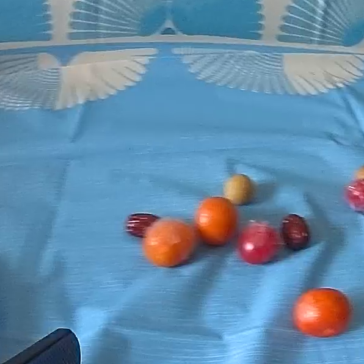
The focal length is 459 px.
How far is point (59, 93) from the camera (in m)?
0.522
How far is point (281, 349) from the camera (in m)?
0.283
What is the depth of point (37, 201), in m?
0.387
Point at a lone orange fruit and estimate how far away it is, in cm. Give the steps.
Position in the image: (321, 310)
Edge pixels: (292, 312), (351, 312)
Apparent size = 351 - 292 = 59 px
Physical size: about 3.8 cm
Depth = focal length * physical size / apparent size = 459 * 3.8 / 59 = 29.6 cm
